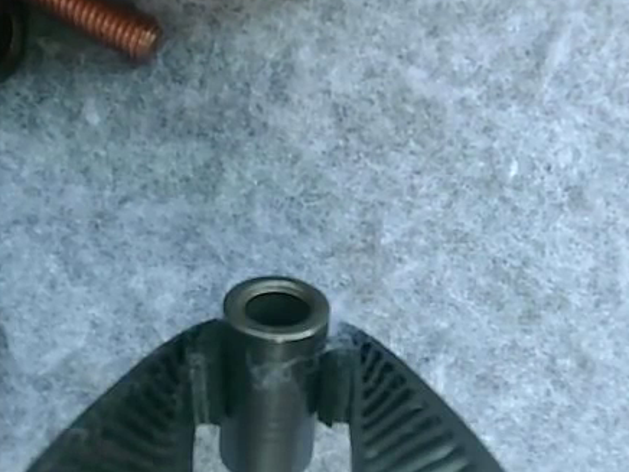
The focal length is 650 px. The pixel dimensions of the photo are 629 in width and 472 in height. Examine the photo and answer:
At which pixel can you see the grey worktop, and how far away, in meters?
(569,162), 0.126 meters

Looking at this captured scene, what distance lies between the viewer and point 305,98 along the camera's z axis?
0.415ft

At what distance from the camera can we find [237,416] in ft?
0.36

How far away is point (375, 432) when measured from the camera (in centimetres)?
9.4

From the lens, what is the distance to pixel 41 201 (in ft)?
0.43

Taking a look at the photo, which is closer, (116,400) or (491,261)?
(116,400)

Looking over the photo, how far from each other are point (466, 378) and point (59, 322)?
8.1cm

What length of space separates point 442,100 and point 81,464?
0.287 ft

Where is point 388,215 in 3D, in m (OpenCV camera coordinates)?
(0.015, -0.004, 0.127)

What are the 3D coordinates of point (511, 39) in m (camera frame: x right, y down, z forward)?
(0.038, -0.038, 0.124)

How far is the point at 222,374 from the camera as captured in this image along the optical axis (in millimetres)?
110

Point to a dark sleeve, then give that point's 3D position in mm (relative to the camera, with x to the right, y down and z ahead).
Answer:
(264, 429), at (-8, 32, 109)

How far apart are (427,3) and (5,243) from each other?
9.4 centimetres

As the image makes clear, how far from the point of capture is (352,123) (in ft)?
0.41

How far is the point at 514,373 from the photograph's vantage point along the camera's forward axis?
0.13 meters

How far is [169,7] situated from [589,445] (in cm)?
12.1

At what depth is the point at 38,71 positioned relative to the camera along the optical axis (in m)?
0.13

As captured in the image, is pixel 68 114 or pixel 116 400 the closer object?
pixel 116 400
